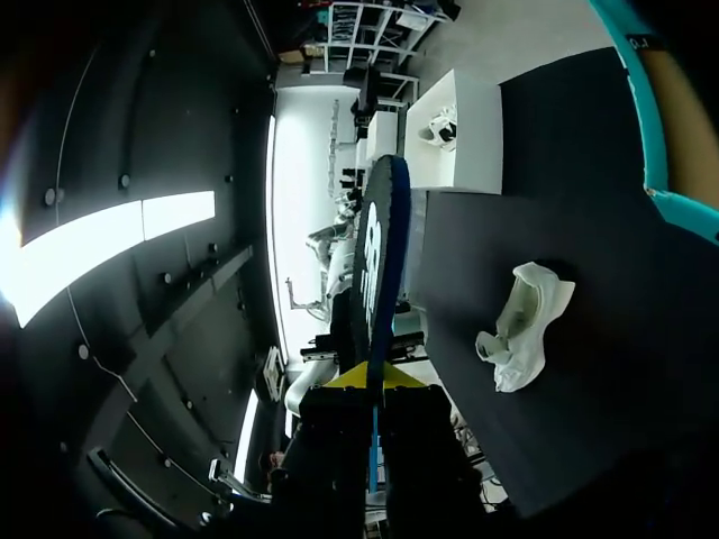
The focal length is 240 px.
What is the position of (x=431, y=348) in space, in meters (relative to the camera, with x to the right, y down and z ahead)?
(0.231, 0.303, 0.937)

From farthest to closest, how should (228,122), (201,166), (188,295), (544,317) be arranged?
(228,122), (201,166), (188,295), (544,317)

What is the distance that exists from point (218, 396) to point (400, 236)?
182.54 inches

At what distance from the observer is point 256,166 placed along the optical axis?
156.61 inches

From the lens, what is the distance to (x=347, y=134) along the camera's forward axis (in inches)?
158.41

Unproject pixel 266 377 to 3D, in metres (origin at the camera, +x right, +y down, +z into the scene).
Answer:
(-2.263, 2.095, 4.169)

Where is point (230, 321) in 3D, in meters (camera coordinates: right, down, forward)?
(-3.026, 0.944, 4.169)

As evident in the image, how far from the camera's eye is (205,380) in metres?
2.784

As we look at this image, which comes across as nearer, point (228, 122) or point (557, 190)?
point (557, 190)

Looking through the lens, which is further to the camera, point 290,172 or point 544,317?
point 290,172

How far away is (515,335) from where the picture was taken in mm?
353

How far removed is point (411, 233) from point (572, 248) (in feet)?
2.938

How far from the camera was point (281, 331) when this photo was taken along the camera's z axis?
17.612 feet

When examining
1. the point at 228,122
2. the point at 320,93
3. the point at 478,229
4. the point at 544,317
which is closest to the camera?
the point at 544,317

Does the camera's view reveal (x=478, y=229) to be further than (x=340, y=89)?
No

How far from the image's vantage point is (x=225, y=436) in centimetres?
284.9

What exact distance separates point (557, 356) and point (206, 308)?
171.75 inches

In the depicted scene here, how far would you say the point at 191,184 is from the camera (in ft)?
8.423

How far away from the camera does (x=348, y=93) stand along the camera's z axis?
370.2 centimetres

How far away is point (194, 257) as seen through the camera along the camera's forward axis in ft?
9.365

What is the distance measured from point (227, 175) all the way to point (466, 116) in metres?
4.874

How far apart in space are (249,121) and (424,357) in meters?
5.184

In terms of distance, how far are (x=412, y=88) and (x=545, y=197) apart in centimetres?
365.7
